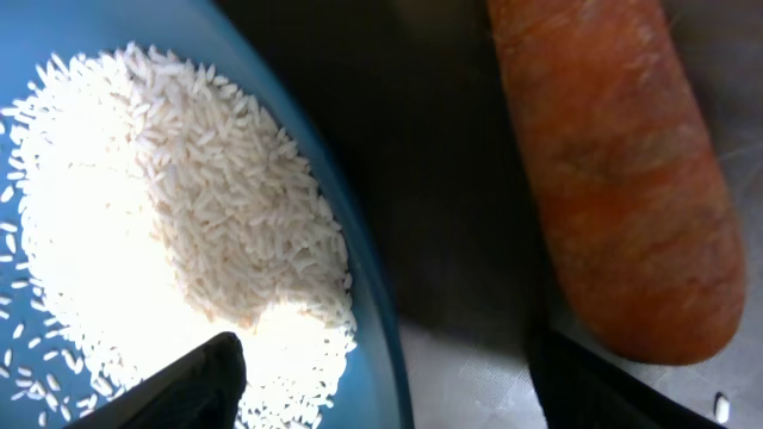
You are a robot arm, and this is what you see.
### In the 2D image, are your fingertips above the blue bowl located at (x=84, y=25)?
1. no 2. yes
1. no

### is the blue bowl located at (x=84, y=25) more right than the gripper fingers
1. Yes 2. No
2. No

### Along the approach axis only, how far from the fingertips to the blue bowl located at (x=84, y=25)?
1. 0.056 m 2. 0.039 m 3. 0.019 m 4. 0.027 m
2. 0.039 m

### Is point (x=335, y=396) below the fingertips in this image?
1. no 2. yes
2. yes

